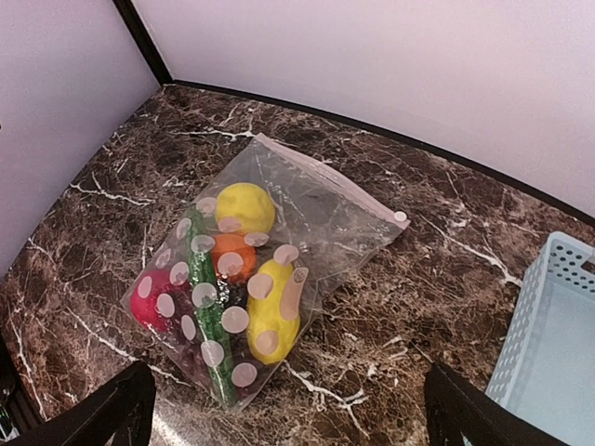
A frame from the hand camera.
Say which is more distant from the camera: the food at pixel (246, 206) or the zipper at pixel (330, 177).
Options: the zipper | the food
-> the zipper
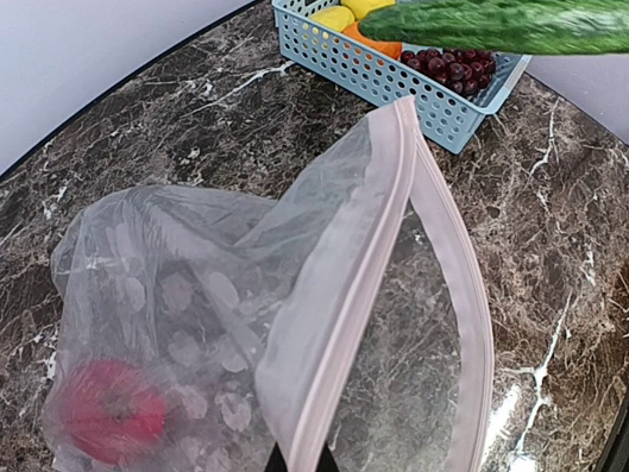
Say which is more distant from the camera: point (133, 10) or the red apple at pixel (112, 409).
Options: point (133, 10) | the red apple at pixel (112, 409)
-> point (133, 10)
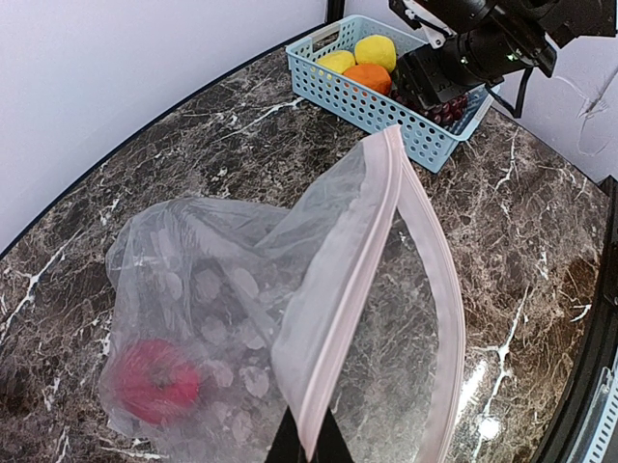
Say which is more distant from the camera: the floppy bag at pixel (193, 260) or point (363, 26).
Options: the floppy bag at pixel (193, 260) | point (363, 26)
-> point (363, 26)
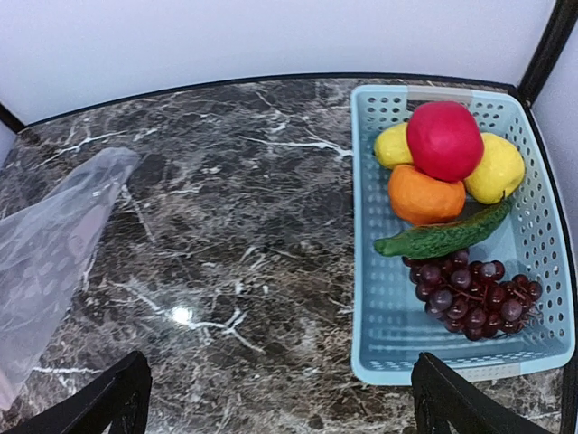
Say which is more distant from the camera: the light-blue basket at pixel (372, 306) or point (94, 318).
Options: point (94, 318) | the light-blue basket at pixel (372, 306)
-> point (94, 318)
